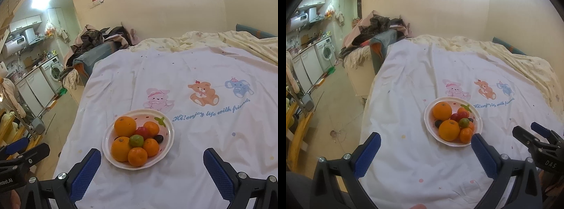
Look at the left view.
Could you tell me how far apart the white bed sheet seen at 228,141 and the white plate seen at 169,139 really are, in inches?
5.9 inches.

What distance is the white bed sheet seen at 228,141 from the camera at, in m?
0.262 meters.

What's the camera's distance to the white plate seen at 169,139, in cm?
30.1 centimeters.

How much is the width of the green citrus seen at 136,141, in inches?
1.3 inches.

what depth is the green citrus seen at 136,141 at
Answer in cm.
27.1 centimeters.

